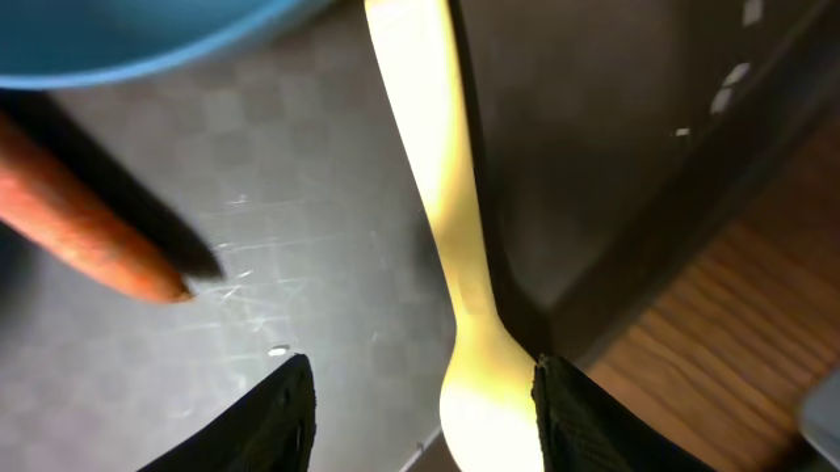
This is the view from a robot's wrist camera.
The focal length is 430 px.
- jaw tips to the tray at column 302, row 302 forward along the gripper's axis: 4.4 cm
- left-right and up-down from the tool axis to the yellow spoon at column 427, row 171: right by 0.3 cm, then up by 3.7 cm
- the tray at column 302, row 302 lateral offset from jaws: left by 3.7 cm
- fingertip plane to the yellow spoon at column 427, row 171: 4.6 cm
